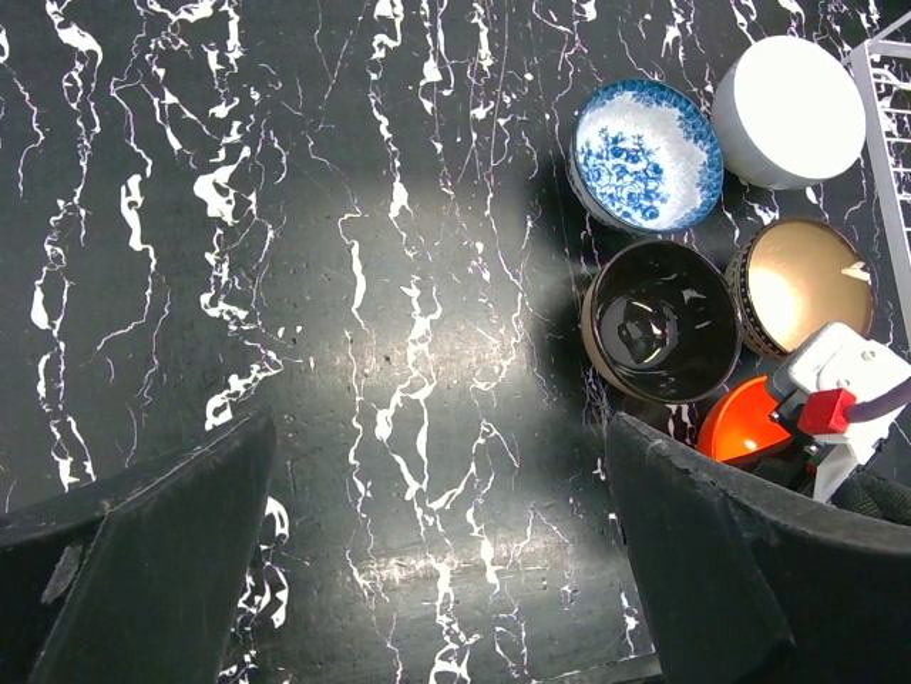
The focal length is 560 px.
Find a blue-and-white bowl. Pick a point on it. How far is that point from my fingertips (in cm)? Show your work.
Where the fingertips would meet: pixel (438, 417), depth: about 14.9 cm
Blue-and-white bowl: pixel (646, 164), depth: about 43.9 cm
Ahead = object depth - fingertip depth = 43.9 - 14.9 = 29.0 cm
Right of the fingertips: about 16.1 cm
Down from the fingertips: about -16.2 cm
Straight-line distance = sqrt(ahead^2 + right^2 + down^2) = sqrt(29.0^2 + 16.1^2 + (-16.2)^2) = 36.9 cm
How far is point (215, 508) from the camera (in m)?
0.11
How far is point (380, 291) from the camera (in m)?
0.39
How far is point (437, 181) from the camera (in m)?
0.41
